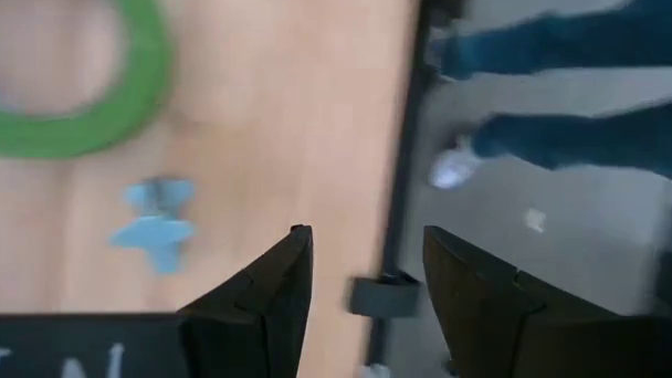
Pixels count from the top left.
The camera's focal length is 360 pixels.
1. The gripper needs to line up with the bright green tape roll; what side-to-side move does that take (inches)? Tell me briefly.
Best guess: 6.4 in left.
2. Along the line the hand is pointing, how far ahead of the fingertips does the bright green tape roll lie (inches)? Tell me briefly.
Around 2.9 in forward.
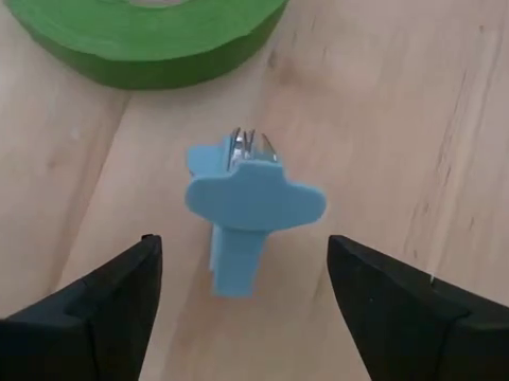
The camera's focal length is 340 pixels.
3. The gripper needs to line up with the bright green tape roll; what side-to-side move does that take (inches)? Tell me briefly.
Best guess: 1.4 in left.
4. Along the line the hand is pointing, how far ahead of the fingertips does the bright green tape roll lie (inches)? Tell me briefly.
Around 1.1 in forward.
